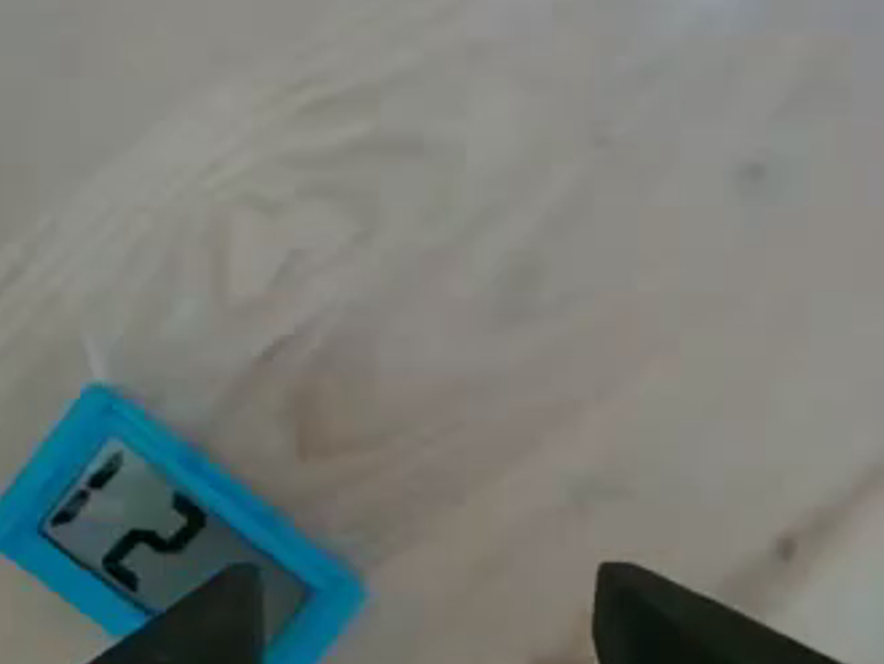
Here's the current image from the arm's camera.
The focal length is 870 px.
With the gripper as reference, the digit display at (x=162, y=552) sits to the left.
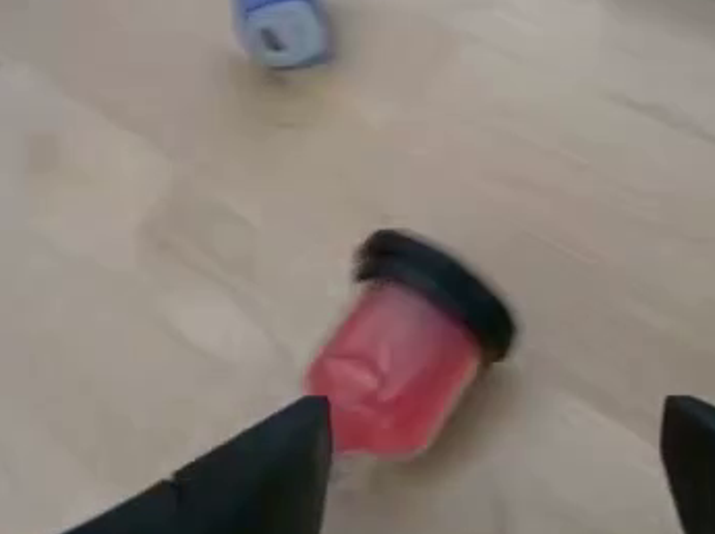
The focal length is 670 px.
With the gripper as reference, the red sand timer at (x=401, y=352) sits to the left.
